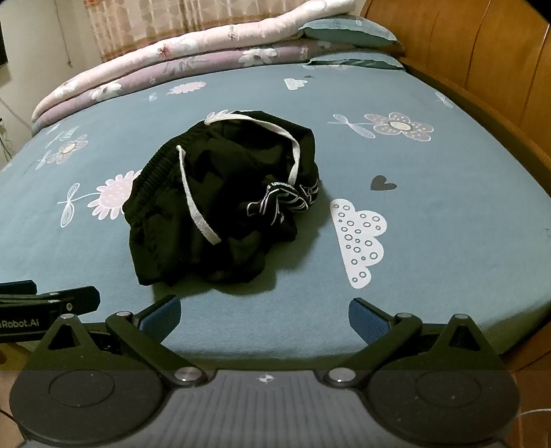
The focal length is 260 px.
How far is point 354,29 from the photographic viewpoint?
83.2cm

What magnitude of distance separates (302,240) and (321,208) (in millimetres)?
61

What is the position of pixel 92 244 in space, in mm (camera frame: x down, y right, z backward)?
(28, -284, -332)

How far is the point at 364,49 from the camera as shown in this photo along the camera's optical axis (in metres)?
0.936

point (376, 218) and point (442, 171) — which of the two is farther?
point (442, 171)

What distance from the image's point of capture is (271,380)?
0.183 ft

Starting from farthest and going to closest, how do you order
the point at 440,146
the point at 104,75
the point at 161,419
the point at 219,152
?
the point at 104,75
the point at 440,146
the point at 219,152
the point at 161,419

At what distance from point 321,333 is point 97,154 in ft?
2.172

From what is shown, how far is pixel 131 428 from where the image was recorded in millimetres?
33

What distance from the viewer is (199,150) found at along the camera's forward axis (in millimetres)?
246

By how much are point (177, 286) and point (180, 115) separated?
1.730ft

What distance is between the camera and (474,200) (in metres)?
0.341

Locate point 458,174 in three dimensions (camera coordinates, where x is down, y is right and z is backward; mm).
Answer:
(-96, 336, -389)

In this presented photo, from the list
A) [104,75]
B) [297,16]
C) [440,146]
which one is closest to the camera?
[440,146]

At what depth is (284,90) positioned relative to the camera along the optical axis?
27.43 inches

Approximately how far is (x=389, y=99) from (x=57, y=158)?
1031 millimetres

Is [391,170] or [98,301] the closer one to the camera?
[98,301]

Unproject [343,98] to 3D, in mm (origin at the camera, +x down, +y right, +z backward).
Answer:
(-339, 185, -631)

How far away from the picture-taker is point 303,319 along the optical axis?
24.9 centimetres

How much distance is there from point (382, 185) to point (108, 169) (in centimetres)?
54.2

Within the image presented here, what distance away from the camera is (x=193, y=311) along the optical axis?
25.9 cm

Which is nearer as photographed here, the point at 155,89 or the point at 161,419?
the point at 161,419

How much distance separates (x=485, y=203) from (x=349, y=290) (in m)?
0.305
